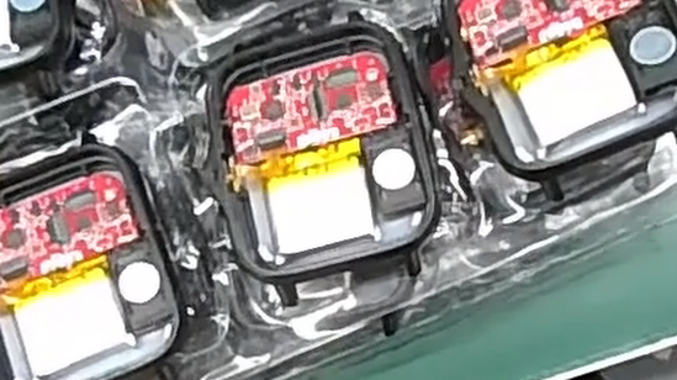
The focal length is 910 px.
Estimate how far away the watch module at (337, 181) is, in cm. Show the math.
Opposite edges: (350, 22), (410, 275)
Actual span ≈ 4.6 cm
Span in the image = √((410 - 350)² + (275 - 22)²) = 260 px
Depth = focal length · actual span / span in the image = 910 · 4.6 / 260 = 16.1 cm
